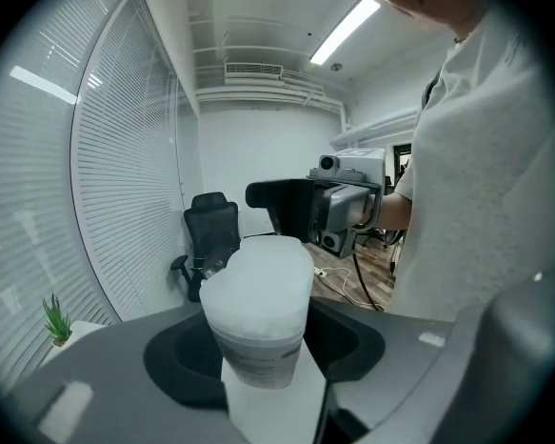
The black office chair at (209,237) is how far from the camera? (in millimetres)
The camera is 1188 millimetres from the black office chair at (209,237).
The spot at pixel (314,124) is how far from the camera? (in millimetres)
The camera is 2749 millimetres from the spot at pixel (314,124).
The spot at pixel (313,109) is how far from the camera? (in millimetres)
The camera is 2673 millimetres from the spot at pixel (313,109).
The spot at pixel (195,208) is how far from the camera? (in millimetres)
The camera is 1173 millimetres from the spot at pixel (195,208).
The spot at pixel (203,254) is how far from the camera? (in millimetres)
The camera is 1141 millimetres from the spot at pixel (203,254).
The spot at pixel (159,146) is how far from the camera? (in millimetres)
The camera is 775 millimetres from the spot at pixel (159,146).
